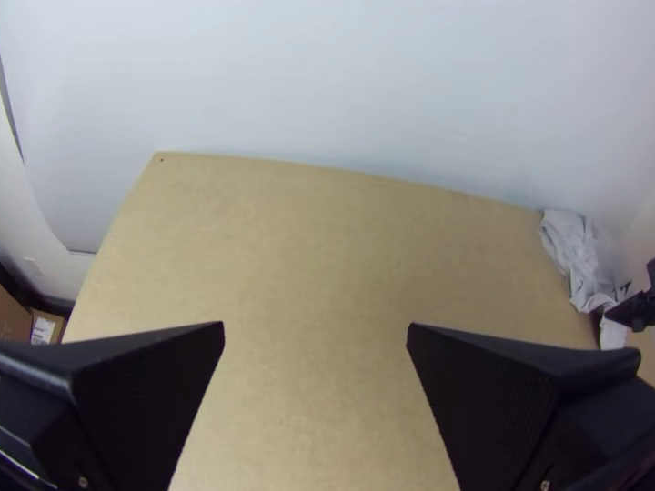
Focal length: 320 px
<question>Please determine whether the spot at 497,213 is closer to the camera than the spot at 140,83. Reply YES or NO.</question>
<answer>NO</answer>
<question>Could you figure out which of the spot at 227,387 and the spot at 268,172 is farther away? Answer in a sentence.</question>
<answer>The spot at 268,172 is further away.</answer>
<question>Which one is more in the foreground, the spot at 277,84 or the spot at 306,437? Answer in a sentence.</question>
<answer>The spot at 306,437 is closest.</answer>
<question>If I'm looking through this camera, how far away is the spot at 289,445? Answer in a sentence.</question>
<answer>It's 26.3 centimeters away.</answer>
